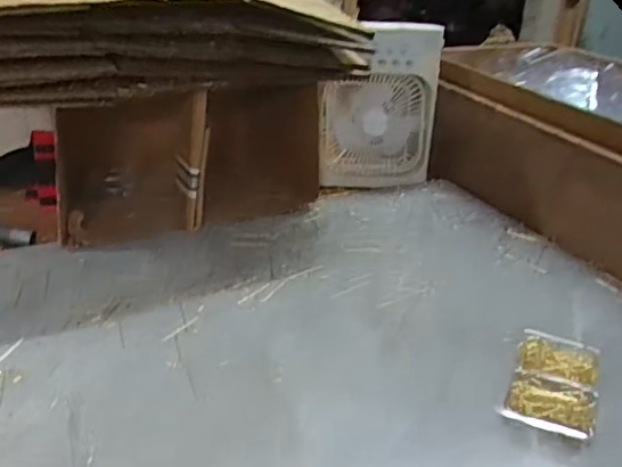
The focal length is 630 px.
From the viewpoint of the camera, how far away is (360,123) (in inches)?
42.69

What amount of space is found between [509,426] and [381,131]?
64.0 centimetres

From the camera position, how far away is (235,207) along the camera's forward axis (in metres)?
0.968

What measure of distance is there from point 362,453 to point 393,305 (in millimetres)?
231

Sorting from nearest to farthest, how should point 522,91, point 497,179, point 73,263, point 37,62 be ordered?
1. point 37,62
2. point 73,263
3. point 522,91
4. point 497,179

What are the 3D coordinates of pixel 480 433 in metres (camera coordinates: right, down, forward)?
(0.143, 0.169, 0.535)

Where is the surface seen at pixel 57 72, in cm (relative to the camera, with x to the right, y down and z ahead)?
(-27.1, -17.2, 67.9)

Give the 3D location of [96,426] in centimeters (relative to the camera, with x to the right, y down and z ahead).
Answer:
(-18.3, 16.4, 53.9)

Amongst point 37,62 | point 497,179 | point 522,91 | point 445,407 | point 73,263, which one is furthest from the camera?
point 497,179

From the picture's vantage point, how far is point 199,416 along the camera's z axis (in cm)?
55.3

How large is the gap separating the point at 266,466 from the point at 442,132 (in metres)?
0.732

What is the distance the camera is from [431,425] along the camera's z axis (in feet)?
1.791

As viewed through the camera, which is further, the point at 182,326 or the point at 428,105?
the point at 428,105

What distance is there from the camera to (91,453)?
0.512 metres

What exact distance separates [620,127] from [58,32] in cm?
70.8

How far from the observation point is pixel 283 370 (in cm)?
61.1

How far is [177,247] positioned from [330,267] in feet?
0.678

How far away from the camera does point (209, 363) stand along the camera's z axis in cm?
62.5

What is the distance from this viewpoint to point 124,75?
0.715 metres

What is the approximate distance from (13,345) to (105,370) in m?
0.108

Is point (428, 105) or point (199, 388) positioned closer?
point (199, 388)

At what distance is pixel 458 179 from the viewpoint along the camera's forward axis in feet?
3.606
